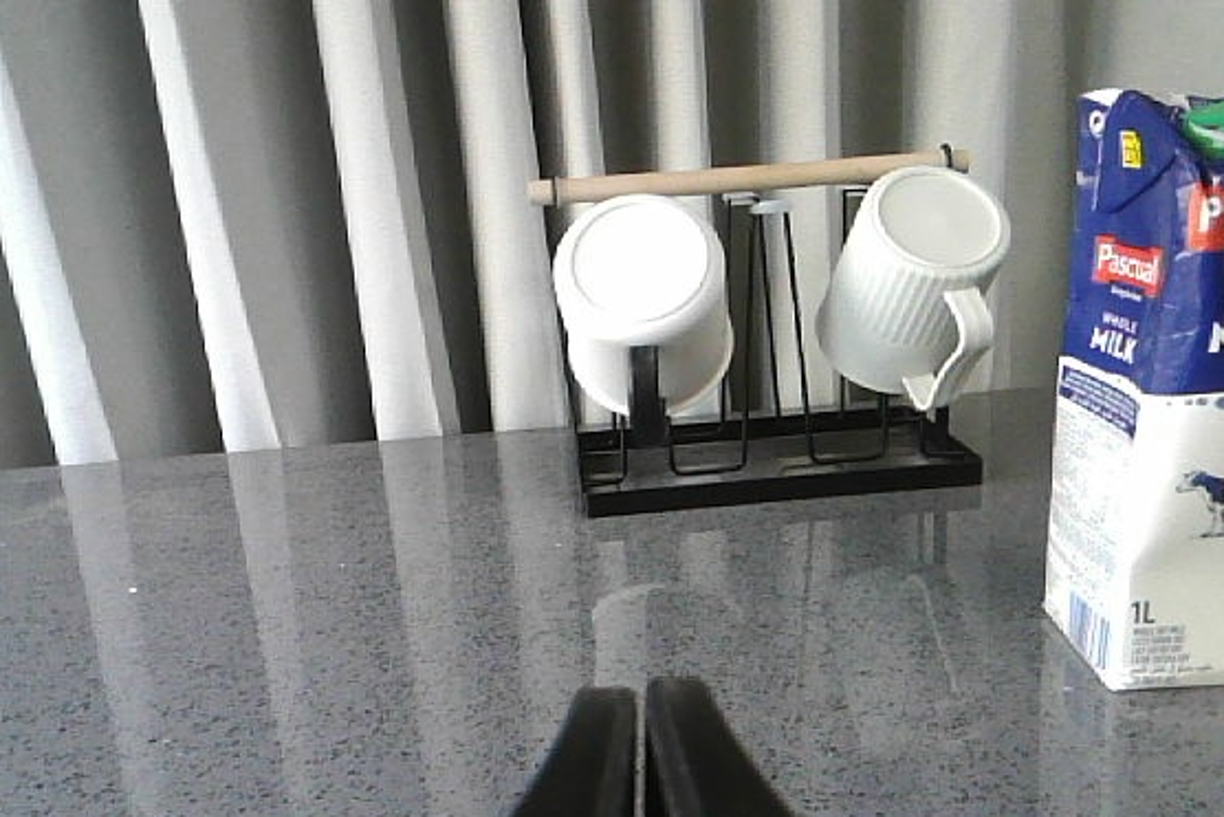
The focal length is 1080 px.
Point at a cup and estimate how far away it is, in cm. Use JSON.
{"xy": [901, 320], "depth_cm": 54.7}
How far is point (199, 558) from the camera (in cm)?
56.5
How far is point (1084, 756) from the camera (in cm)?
34.7
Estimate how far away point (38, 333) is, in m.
0.73
